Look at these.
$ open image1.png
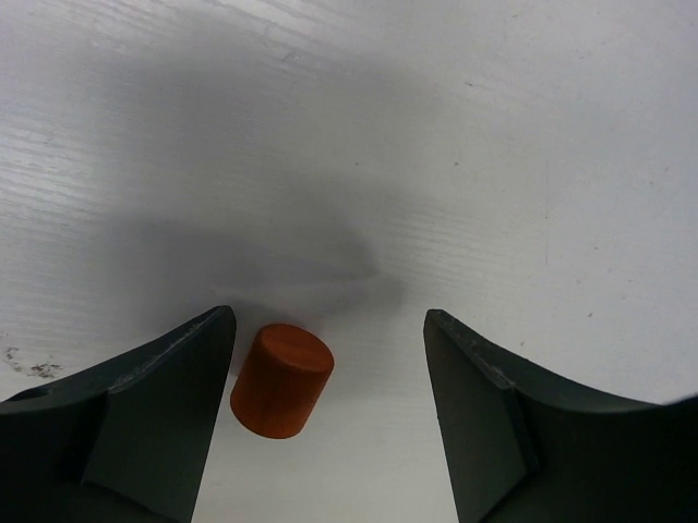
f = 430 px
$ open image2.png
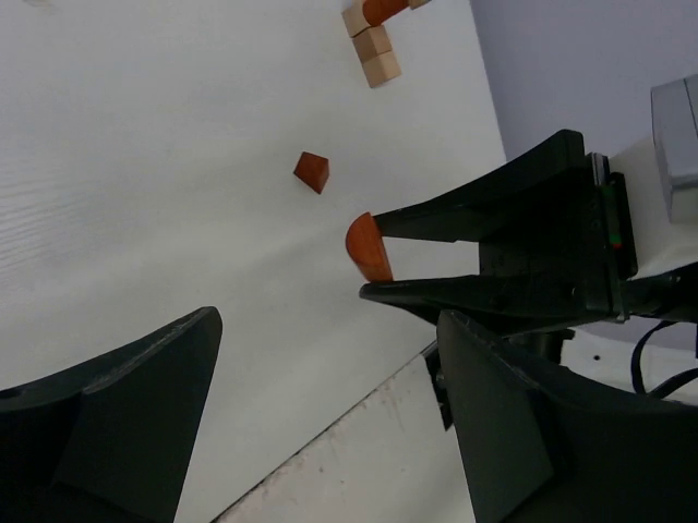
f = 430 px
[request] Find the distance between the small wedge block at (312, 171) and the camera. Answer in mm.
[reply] 443 millimeters
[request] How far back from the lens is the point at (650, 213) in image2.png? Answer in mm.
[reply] 169 millimeters
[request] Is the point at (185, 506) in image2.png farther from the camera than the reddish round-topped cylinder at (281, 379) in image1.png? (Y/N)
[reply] Y
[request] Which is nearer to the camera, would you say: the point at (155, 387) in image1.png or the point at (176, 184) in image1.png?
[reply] the point at (155, 387) in image1.png
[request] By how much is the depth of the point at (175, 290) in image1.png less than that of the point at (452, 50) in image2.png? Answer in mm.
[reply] 498 millimeters
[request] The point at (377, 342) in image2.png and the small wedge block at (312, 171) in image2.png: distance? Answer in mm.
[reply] 216 millimeters
